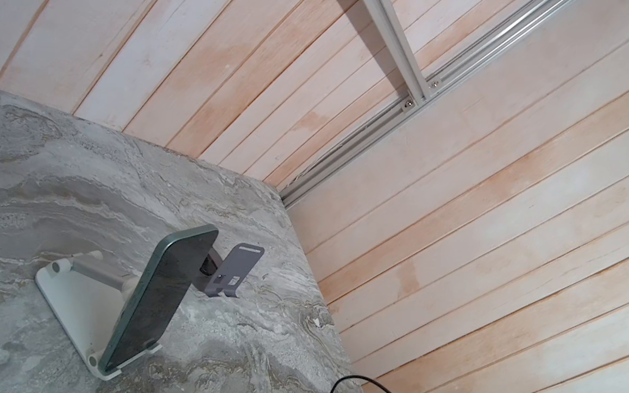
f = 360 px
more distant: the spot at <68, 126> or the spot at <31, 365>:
spot at <68, 126>
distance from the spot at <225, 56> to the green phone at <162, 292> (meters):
0.34
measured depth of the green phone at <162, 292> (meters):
0.32
